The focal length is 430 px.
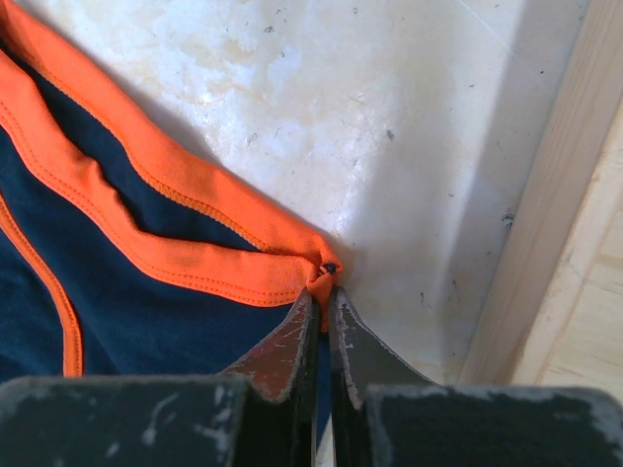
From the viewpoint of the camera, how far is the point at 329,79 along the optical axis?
0.129m

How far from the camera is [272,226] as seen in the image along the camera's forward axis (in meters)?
0.146

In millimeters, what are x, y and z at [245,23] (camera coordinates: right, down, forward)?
(-20, -64, 131)

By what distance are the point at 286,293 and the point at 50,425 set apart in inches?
4.58

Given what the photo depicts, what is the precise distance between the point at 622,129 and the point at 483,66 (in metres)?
0.055

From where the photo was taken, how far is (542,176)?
0.345 ft

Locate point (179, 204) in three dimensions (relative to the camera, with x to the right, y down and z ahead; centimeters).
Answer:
(-4.5, -1.0, 15.1)

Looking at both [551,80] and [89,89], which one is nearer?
[551,80]

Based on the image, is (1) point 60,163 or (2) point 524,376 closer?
(2) point 524,376

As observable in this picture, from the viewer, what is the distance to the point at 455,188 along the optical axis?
5.02 inches

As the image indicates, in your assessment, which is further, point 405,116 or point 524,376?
point 405,116

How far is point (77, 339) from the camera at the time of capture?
18.4 cm

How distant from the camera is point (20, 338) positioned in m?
0.191

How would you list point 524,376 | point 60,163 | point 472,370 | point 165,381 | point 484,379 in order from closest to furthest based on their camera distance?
point 165,381 < point 524,376 < point 484,379 < point 472,370 < point 60,163

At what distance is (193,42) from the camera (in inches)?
5.43

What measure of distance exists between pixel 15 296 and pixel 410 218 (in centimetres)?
16.9

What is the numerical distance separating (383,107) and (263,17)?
0.045 meters

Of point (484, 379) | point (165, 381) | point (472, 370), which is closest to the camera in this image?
point (165, 381)

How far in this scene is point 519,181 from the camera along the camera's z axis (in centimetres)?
12.2

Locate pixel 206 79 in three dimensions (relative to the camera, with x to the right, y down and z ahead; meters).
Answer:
(-0.034, -0.050, 0.140)

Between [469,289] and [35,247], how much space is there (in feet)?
0.531

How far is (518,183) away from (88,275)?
0.512ft

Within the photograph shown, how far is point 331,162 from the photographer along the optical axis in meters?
0.137
